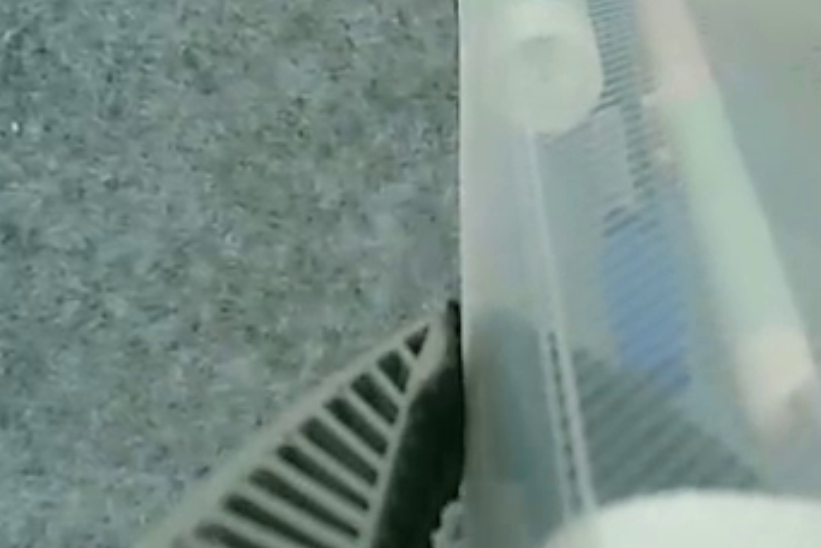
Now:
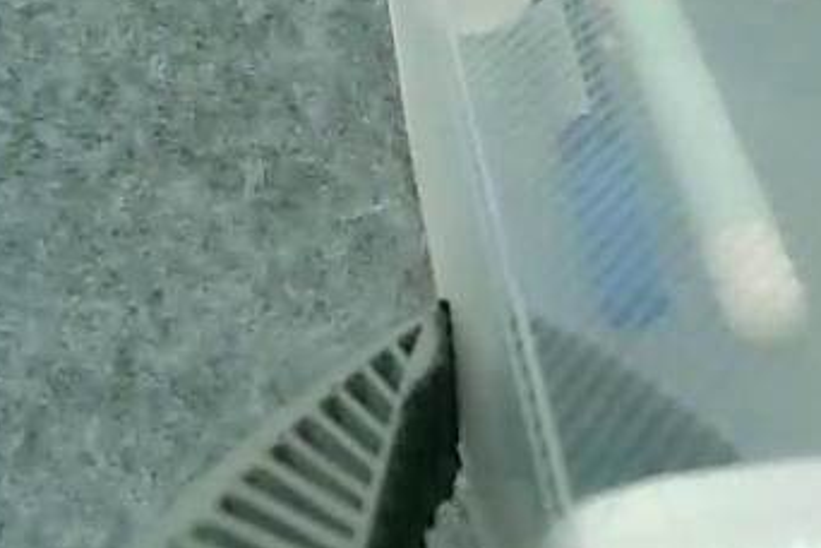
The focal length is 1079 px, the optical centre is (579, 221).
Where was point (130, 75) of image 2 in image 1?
[204, 252]
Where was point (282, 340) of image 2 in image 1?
hidden
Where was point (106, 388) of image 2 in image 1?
out of view
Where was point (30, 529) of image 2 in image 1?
out of view
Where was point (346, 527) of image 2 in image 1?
on the gripper
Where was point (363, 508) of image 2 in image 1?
on the gripper
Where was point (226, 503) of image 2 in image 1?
on the gripper
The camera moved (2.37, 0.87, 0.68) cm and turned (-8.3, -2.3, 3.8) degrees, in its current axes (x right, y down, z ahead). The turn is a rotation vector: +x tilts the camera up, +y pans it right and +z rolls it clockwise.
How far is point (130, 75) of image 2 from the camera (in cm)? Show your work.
Same point in image 1: (204, 252)
Lens distortion: small
Without the rotation = (204, 252) rotated by (8.3, 2.3, -3.8) degrees = (248, 119)
Disparity in x = 248 - 130 = 118 px
Pixels from centre = 248 - 579 = -331 px
Depth = (focal length × move right - pixels from centre × move ahead) / disparity = (1079 × 2.37 - (-331) × 0.68) / 118 = (2557.23 - (-225.08)) / 118 = 2782.31 / 118 = 23.6 cm
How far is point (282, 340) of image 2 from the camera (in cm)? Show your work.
Same point in image 1: hidden, so can't triangulate
Depth by eye ≈ 24.5 cm
